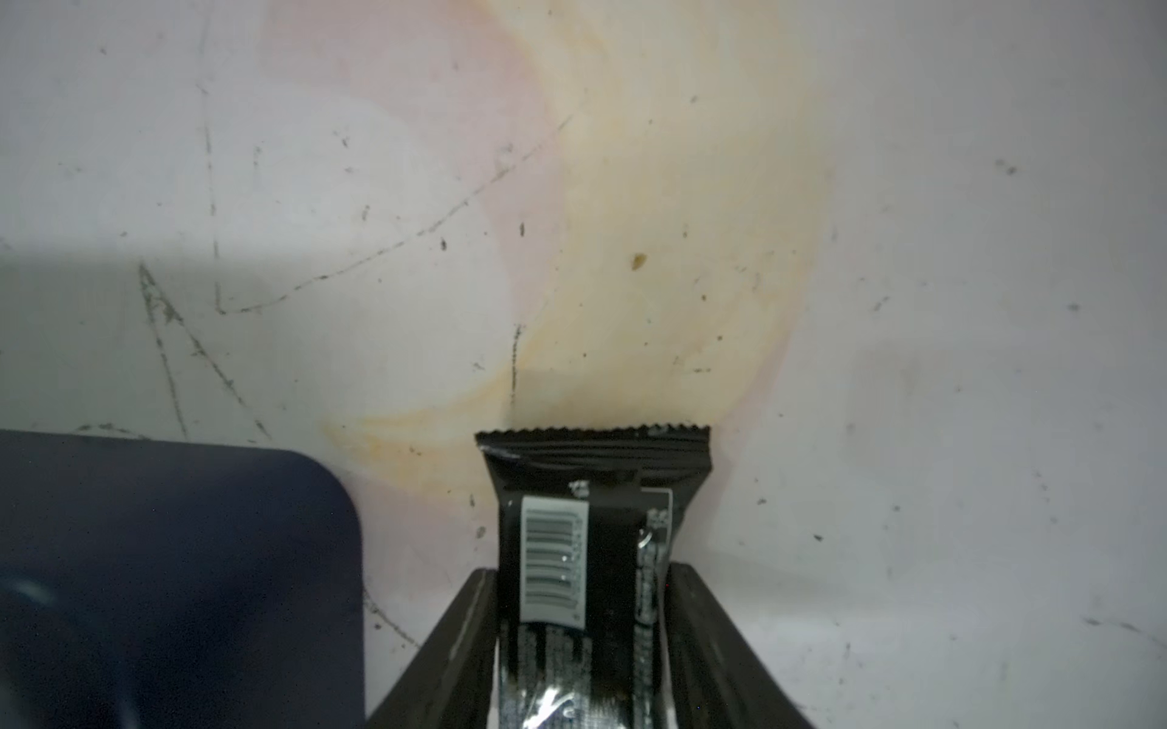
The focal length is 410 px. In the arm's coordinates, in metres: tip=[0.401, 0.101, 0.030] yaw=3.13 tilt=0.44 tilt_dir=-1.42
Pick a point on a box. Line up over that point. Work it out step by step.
Box: at (157, 568)
Where the gripper would land: (580, 591)
Gap right in the picture ≈ -0.067 m
Gap up in the picture ≈ 0.018 m
Picture right, in the arm's axes = (cos(yaw), sin(yaw)) = (cos(3.13), sin(3.13)) = (-1.000, 0.012)
Picture up, in the arm's axes = (-sin(yaw), cos(yaw)) = (-0.012, -1.000)
Move = gap right · picture right + gap up · picture up = -0.067 · (-1.000, 0.012) + 0.018 · (-0.012, -1.000) = (0.067, -0.019) m
Goal = tip + move = (0.401, 0.101) + (0.067, -0.019) = (0.468, 0.082) m
Distance to move = √(0.067² + (-0.019)²) = 0.070 m
Lined up before the move (within 0.02 m)? 0.070 ≥ 0.02, so no
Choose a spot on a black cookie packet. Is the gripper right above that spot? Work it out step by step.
Black cookie packet: at (593, 492)
Where the gripper would land: (580, 591)
Gap right in the picture ≈ 0.003 m
Gap up in the picture ≈ 0.024 m
Picture right, in the arm's axes = (cos(yaw), sin(yaw)) = (cos(3.13), sin(3.13)) = (-1.000, 0.012)
Picture up, in the arm's axes = (-sin(yaw), cos(yaw)) = (-0.012, -1.000)
Move = gap right · picture right + gap up · picture up = 0.003 · (-1.000, 0.012) + 0.024 · (-0.012, -1.000) = (-0.003, -0.024) m
Goal = tip + move = (0.401, 0.101) + (-0.003, -0.024) = (0.398, 0.077) m
Distance to move = √((-0.003)² + (-0.024)²) = 0.024 m
Lined up (within 0.02 m)? 0.024 ≥ 0.02, so no
